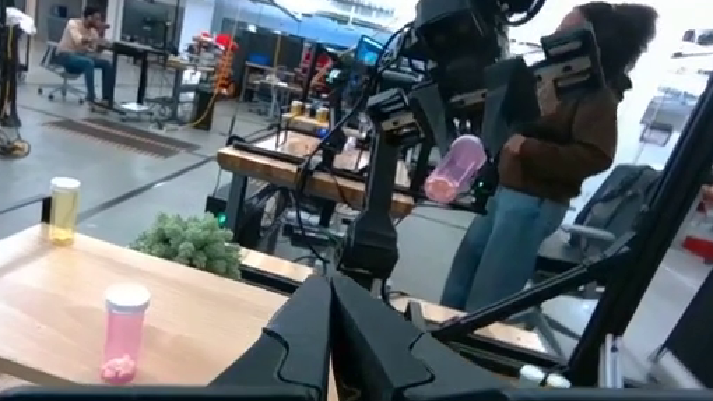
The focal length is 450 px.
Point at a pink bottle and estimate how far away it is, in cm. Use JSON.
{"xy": [126, 294], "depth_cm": 28.2}
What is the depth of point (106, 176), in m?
3.468
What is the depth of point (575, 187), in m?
1.616
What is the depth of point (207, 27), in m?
4.867
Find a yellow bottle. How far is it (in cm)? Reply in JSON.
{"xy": [63, 186], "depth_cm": 43.4}
